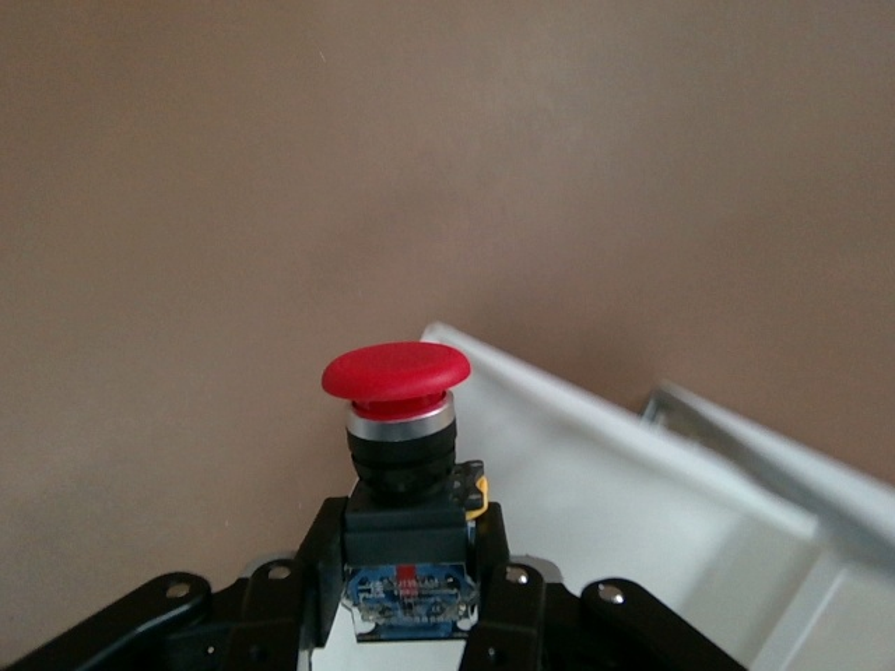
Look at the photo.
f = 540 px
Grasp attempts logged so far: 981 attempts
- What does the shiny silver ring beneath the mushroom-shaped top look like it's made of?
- It looks like it is made of metal.
- Kindly provide the distance between the thing at x=629, y=519 and the red cap at x=396, y=373.
- 7.8 in
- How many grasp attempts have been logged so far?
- 981 attempts
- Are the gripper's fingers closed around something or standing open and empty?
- They are closed around an object, holding it between the two fingers.
- Which is closer: the red cap at x=396, y=373, the thing at x=629, y=519?
- The red cap
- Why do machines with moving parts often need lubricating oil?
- Oil reduces friction between the moving parts, so they wear less and run cooler.
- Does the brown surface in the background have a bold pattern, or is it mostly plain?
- It is mostly plain, with only faint variations in shade.
